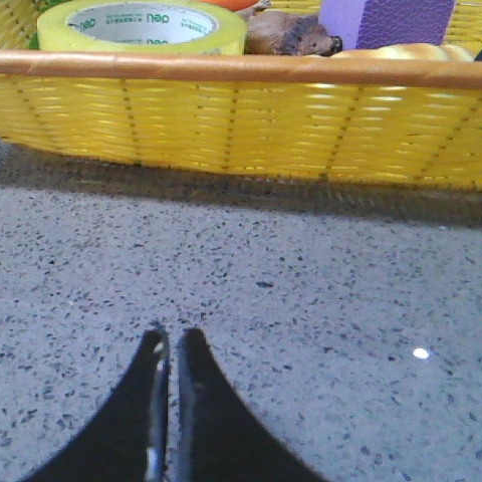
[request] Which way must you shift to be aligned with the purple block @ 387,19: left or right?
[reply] right
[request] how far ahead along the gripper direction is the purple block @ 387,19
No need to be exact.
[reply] roughly 23 centimetres
